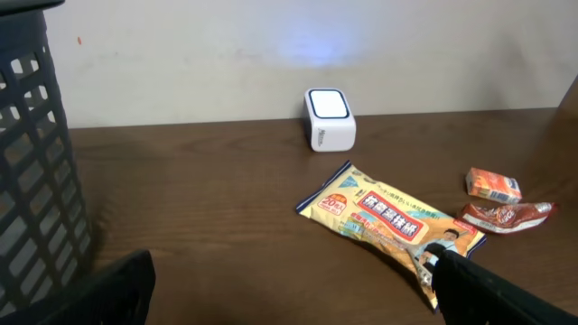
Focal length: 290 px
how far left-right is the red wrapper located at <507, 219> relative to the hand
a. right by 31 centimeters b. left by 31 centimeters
a.
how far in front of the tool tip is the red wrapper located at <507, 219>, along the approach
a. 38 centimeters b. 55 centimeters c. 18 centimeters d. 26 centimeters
d.
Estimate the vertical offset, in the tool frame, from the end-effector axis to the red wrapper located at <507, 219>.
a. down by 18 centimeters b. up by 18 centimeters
a.
